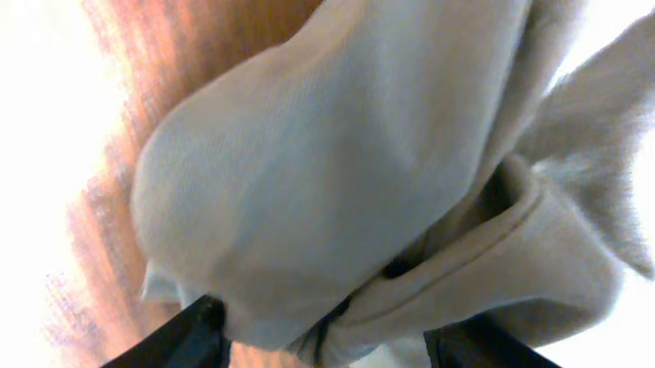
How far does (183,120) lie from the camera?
3.37 inches

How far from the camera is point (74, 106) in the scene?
0.079m

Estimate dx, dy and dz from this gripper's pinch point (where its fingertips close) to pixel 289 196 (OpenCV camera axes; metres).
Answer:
(-0.009, -0.031, -0.010)

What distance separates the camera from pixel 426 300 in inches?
2.99

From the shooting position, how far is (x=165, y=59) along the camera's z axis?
0.285ft

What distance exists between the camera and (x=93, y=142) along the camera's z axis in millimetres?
83

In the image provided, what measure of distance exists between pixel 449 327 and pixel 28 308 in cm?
10.5

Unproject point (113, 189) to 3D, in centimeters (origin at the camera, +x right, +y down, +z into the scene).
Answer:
(-5.8, 0.1, 8.8)

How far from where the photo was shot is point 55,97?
0.077 metres

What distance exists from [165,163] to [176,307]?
0.051 m

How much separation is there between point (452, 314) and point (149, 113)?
90 millimetres

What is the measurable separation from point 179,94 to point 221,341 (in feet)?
0.218

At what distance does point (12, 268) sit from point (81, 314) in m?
0.021

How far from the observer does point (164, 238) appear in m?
0.089

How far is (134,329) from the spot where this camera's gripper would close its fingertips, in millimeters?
61

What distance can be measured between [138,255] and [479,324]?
92mm

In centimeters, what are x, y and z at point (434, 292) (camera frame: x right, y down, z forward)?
(2.4, 2.5, 7.6)

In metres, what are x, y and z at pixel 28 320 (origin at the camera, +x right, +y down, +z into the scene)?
(-0.078, 0.035, 0.086)

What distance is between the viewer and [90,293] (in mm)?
93

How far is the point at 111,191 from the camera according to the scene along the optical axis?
0.088m
